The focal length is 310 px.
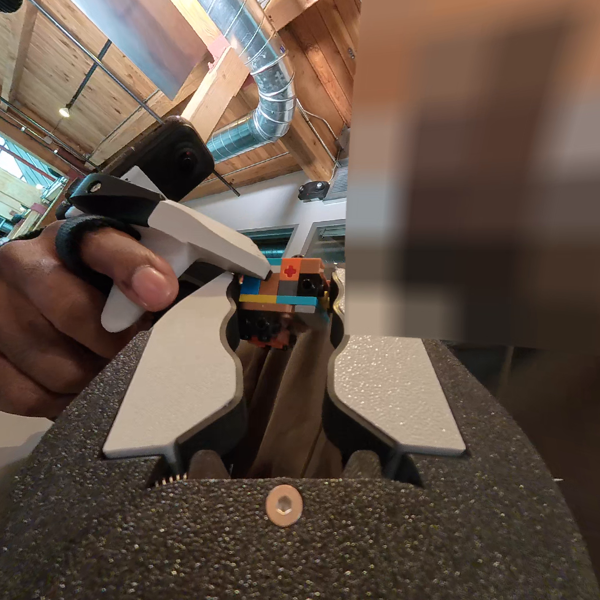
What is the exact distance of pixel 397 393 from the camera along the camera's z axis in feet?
0.24

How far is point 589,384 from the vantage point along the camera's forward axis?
0.22 metres

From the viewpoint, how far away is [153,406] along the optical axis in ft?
0.23

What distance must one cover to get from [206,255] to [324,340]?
258 millimetres

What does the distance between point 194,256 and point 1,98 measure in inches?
249.48

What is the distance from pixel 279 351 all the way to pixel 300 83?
2.83m

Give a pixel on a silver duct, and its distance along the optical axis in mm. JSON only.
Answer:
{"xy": [269, 89], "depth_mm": 1921}

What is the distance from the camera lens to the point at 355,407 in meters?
0.07

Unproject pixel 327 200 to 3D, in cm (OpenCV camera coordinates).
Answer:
(23.8, -90.2, 279.6)

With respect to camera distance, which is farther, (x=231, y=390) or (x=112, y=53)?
(x=112, y=53)

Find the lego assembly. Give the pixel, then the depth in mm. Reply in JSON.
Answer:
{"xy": [279, 289], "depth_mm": 119}

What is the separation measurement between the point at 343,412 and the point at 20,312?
0.15 m

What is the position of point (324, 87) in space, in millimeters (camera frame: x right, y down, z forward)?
(200, -1837, 2648)

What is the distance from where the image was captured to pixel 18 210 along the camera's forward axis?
476.6cm

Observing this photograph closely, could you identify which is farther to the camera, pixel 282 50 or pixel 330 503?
pixel 282 50

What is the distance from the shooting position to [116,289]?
124 mm

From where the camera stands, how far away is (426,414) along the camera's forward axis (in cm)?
7.0

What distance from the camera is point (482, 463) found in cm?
6.1
